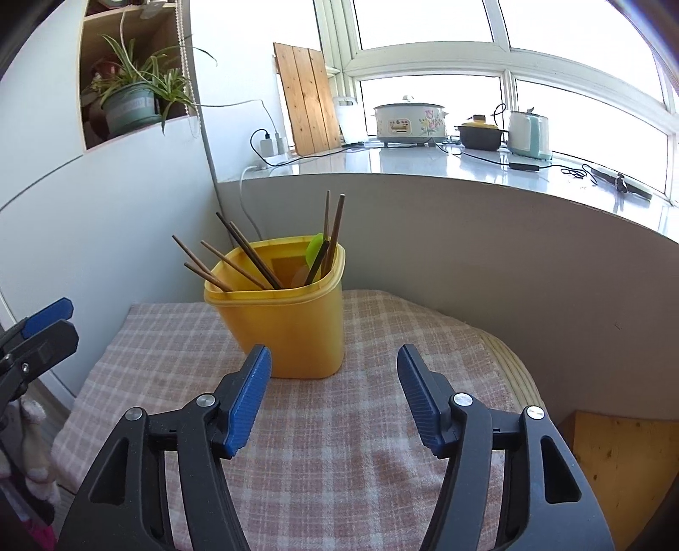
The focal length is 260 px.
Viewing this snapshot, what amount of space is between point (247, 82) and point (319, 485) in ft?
2.86

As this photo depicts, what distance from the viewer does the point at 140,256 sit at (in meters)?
0.47

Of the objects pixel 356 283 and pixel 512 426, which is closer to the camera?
pixel 512 426

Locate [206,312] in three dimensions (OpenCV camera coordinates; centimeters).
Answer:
(-23.3, 5.7, 43.4)

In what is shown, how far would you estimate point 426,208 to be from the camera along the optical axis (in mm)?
355

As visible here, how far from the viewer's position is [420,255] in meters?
0.40

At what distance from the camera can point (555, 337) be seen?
1.020 feet

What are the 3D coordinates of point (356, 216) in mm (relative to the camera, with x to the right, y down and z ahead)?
(37, -108, 428)

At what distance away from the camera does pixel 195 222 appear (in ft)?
1.91

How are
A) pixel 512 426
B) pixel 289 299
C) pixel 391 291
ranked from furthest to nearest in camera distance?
pixel 391 291 → pixel 289 299 → pixel 512 426

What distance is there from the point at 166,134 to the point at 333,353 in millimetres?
594

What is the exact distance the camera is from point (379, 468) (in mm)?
192

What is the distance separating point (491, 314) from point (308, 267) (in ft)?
0.99

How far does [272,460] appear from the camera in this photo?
21.1 centimetres

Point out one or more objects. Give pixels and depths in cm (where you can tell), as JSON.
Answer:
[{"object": "grey half-wall", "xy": [488, 237], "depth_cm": 32.0}, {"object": "light green utensil", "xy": [316, 248], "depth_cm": 29.3}, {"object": "potted plant", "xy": [132, 102]}]

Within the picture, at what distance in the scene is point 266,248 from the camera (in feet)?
1.03

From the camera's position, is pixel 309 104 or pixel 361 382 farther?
pixel 309 104

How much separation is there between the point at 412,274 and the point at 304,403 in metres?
0.27
